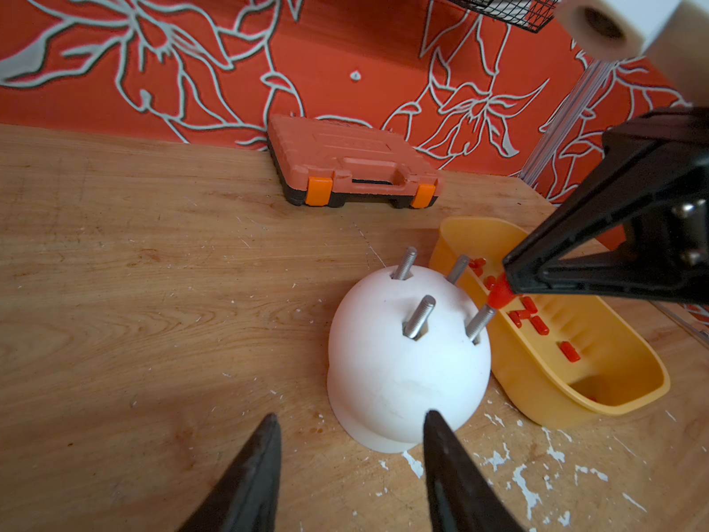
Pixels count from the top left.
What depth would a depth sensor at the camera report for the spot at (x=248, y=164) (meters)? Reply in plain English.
The camera is separated from the spot at (x=248, y=164) by 0.469 metres.
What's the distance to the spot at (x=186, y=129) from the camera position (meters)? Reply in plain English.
Seen from the camera, the spot at (x=186, y=129) lies at a depth of 0.472 metres.
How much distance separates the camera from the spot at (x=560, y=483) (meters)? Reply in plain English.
Measured from the camera, the spot at (x=560, y=483) is 0.256 metres away.
